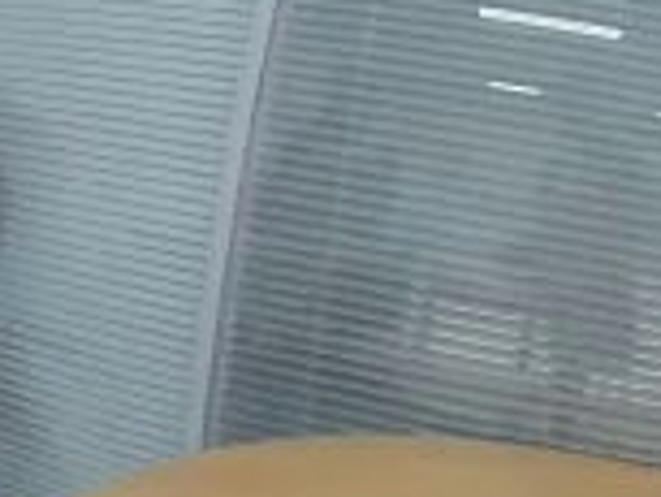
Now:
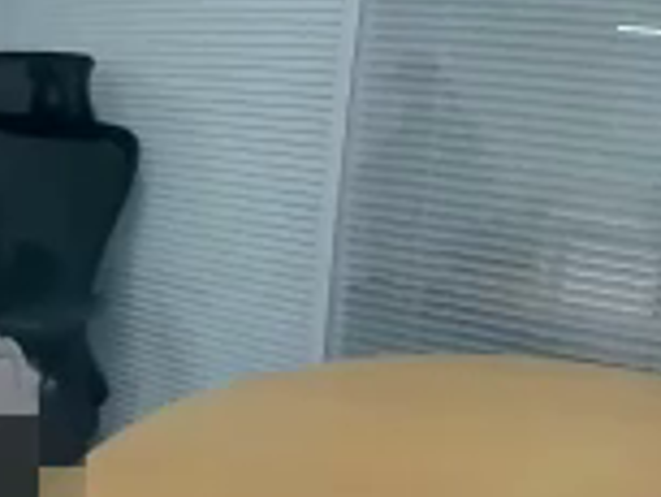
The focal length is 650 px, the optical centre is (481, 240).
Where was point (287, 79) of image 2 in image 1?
[171, 115]
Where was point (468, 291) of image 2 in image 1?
[365, 361]
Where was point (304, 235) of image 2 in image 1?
[180, 291]
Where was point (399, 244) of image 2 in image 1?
[289, 306]
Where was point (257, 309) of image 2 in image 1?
[121, 371]
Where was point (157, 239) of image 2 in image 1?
[10, 283]
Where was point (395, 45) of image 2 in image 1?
[296, 87]
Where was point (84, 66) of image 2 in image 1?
out of view
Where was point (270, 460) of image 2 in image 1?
out of view
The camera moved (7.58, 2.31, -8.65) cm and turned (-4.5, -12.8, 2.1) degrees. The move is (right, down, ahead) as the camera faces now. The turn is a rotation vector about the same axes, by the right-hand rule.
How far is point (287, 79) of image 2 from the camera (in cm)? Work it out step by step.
In image 1: (171, 115)
Lens distortion: too large to triangulate
Depth: about 120.4 cm
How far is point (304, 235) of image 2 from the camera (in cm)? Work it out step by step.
In image 1: (180, 291)
Lens distortion: too large to triangulate
Depth: about 122.0 cm
